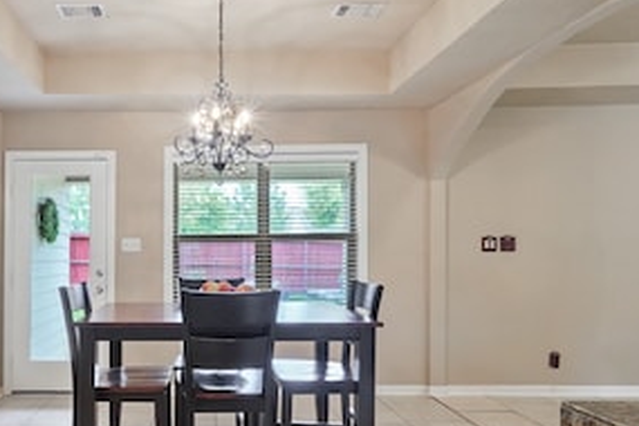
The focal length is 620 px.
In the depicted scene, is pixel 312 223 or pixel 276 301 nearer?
pixel 276 301

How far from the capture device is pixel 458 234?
531 centimetres

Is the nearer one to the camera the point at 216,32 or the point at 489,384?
the point at 216,32

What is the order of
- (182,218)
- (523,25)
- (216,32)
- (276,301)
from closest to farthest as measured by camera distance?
(276,301) < (523,25) < (216,32) < (182,218)

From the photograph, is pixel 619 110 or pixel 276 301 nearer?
pixel 276 301

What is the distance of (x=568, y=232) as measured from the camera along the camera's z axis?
5.40 meters

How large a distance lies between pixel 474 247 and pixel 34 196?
3597 millimetres

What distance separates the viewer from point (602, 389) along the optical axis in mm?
5362

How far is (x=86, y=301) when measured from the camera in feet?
10.7

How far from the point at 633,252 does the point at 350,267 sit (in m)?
2.19

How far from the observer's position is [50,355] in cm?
471

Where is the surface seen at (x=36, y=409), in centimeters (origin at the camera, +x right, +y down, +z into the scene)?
(-210, 146, 421)

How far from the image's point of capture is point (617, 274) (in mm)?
5420

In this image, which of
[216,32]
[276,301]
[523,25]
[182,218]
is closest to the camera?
[276,301]

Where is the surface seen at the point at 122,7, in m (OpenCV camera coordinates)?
(-1.18, -1.21, 3.57)

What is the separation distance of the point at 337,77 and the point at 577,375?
9.99 ft

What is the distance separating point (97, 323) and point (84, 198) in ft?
8.41

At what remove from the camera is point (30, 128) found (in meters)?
4.75

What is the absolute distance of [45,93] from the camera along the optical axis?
14.1 ft

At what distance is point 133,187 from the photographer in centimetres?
486

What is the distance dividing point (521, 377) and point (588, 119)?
2112 mm

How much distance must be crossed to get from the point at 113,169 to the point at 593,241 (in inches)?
152

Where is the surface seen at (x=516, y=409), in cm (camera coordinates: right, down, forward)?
(140, 147, 488)
